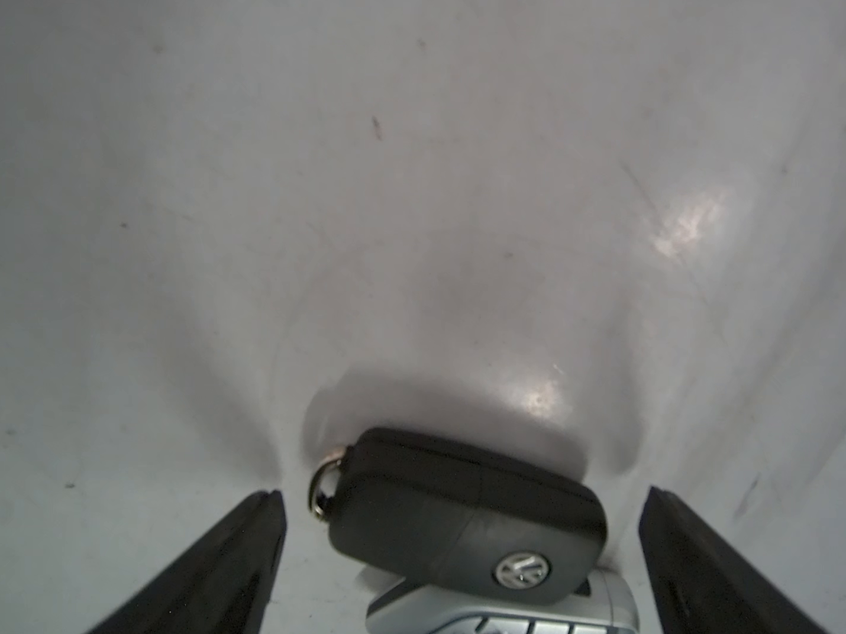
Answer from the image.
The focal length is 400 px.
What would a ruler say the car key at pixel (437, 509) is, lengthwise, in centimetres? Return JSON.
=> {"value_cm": 6.9}
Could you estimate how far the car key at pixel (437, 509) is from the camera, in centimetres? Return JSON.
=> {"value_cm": 8.8}
